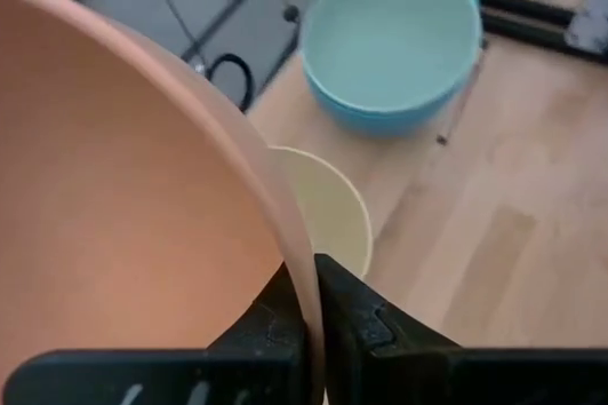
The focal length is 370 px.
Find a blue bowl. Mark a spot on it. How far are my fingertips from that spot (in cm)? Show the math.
Where the fingertips would meet: at (315, 274), depth ≈ 11.0 cm
Blue bowl: at (390, 49), depth ≈ 34.8 cm
Ahead = object depth - fingertip depth = 34.8 - 11.0 = 23.8 cm
Right of the fingertips ≈ 9.4 cm
Down from the fingertips ≈ -17.0 cm
Total distance = √(ahead² + right² + down²) = √(23.8² + 9.4² + (-17.0)²) = 30.7 cm
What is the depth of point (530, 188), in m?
0.492
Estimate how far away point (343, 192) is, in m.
0.282
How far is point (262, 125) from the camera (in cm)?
41.5
